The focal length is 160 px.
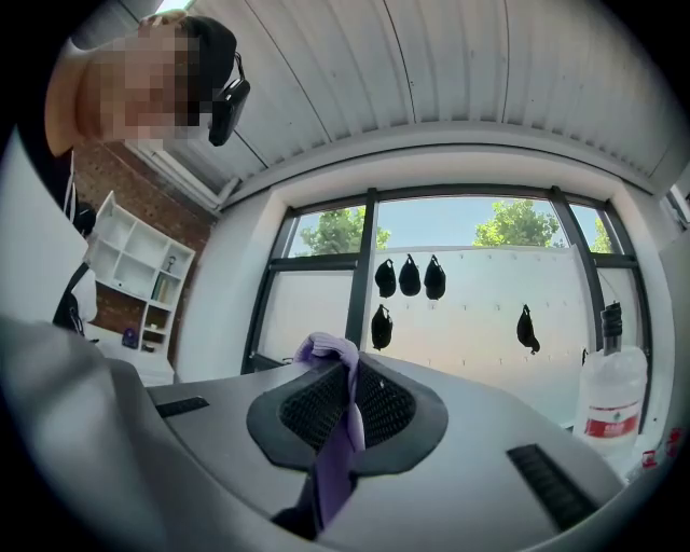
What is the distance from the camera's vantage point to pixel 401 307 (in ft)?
3.184

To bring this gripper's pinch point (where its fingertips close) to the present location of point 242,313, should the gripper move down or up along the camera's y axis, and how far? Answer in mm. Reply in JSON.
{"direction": "down", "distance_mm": 253}

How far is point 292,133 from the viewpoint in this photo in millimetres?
1123

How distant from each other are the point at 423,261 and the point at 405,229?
0.994 feet

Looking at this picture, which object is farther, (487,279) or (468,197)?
(468,197)

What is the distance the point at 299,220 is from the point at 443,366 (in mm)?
1774

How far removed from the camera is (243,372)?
1.077 meters

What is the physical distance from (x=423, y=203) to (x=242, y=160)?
6.290 feet

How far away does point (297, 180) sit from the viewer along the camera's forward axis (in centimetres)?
134.1

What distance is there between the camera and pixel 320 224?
1.495m

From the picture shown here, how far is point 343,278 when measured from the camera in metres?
1.152

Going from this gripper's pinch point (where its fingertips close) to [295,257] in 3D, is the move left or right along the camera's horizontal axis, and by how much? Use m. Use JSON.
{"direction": "left", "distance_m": 0.486}

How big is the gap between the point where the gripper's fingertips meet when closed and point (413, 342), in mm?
909

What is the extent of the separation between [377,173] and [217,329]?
5.728 ft

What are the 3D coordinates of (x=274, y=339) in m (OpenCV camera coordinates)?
(-0.626, 0.500, 1.161)

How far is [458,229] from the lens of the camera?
102.9 centimetres

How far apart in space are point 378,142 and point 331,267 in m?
1.010

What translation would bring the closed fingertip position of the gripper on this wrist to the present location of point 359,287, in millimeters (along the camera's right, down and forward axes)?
(41, 21, 907)

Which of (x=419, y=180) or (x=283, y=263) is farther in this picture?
(x=283, y=263)

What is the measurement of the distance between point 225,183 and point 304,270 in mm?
1779

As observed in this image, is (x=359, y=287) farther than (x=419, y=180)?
No

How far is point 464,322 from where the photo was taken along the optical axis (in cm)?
81.2

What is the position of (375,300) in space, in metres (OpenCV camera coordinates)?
(0.139, 0.159, 1.036)

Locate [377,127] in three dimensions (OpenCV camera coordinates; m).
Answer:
(0.192, -1.197, 1.045)

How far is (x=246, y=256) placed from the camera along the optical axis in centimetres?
120.2
